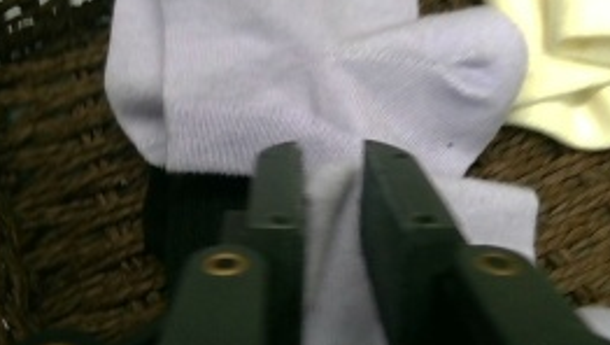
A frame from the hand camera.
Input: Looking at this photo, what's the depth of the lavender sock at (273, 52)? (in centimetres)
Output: Depth: 11.3 centimetres.
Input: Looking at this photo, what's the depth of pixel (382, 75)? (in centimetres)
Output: Depth: 11.0 centimetres.
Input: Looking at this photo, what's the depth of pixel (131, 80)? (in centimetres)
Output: Depth: 11.7 centimetres.
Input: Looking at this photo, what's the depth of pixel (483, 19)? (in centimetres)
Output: Depth: 11.2 centimetres.
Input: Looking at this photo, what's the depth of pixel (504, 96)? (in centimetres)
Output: Depth: 11.7 centimetres.
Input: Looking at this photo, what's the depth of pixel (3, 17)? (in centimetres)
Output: Depth: 16.2 centimetres.
